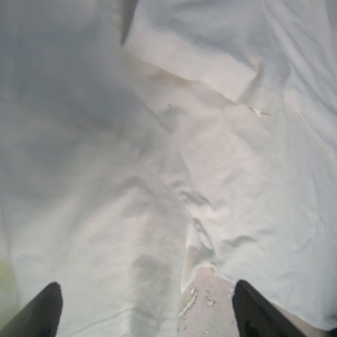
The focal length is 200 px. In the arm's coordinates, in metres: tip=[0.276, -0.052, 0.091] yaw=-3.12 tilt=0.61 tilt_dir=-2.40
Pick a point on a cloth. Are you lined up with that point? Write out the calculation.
Cloth: pixel (115, 165)
Going straight down, the gripper lands at: (98, 233)
Offset right in the image ≈ 0.015 m
Offset up in the image ≈ 0.053 m
Image right, in the arm's axes = (cos(yaw), sin(yaw)) = (cos(-3.12), sin(-3.12)) = (-1.000, -0.022)
Image up, in the arm's axes = (-sin(yaw), cos(yaw)) = (0.022, -1.000)
Move = offset right * image right + offset up * image up = 0.015 * (-1.000, -0.022) + 0.053 * (0.022, -1.000) = (-0.014, -0.053) m
New position = tip + move = (0.276, -0.052) + (-0.014, -0.053) = (0.262, -0.105) m
Length of the move = sqrt((-0.014)^2 + (-0.053)^2) = 0.055 m
Lined up (within 0.02 m)? 0.055 >= 0.02, so no
